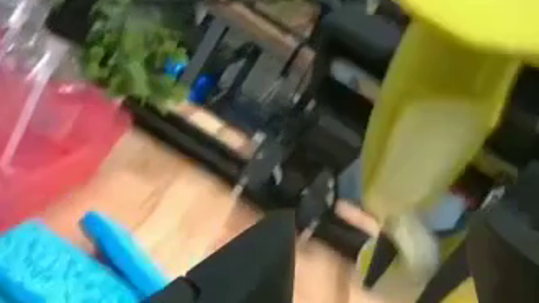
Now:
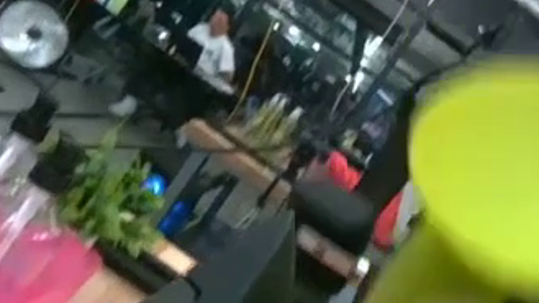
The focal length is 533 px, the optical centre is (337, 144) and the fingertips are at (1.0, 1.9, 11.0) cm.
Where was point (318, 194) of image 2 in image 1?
[352, 16]
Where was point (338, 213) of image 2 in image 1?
[374, 35]
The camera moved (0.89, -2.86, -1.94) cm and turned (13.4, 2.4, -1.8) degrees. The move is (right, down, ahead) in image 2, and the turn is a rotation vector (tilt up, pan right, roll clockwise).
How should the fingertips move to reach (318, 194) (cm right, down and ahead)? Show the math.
In image 1: (352, 16)
Lens distortion: small
Corrected for the turn = (352, 16) rotated by (-13.4, -2.4, 1.8) degrees = (331, 143)
Disparity in y = 143 - 194 = -51 px
Pixels from centre = 143 - 144 = -1 px
Depth = (focal length * move down - pixels from centre * move ahead) / disparity = (533 * (-2.86) - (-1) * (-1.94)) / (-51) = (-1524.38 - 1.94) / (-51) = -1526.32 / (-51) = 29.9 cm
Right of the camera = (x - centre x) * depth / focal length = (318 - 337) * 29.9 / 533 = -1.1 cm
Down from the camera = (y - centre y) * depth / focal length = (194 - 144) * 29.9 / 533 = 2.8 cm
From the fingertips = (right, down, depth) - fingertips = (-1.1, 2.8, 29.9) - (1.0, 1.9, 11.0) = (-2.1, 0.9, 18.9) cm
Between the fingers? no
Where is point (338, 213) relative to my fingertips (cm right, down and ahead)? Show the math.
In image 1: (374, 35)
Lens distortion: small
Corrected for the turn = (374, 35) rotated by (-13.4, -2.4, 1.8) degrees = (352, 162)
Disparity in y = 162 - 213 = -51 px
Pixels from centre = 162 - 144 = 18 px
Depth = (focal length * move down - pixels from centre * move ahead) / disparity = (533 * (-2.86) - 18 * (-1.94)) / (-51) = (-1524.38 - (-34.92)) / (-51) = -1489.46 / (-51) = 29.2 cm
Right of the camera = (x - centre x) * depth / focal length = (338 - 337) * 29.2 / 533 = 0.1 cm
Down from the camera = (y - centre y) * depth / focal length = (213 - 144) * 29.2 / 533 = 3.8 cm
From the fingertips = (right, down, depth) - fingertips = (0.1, 3.8, 29.2) - (1.0, 1.9, 11.0) = (-0.9, 1.9, 18.2) cm
Between the fingers? no
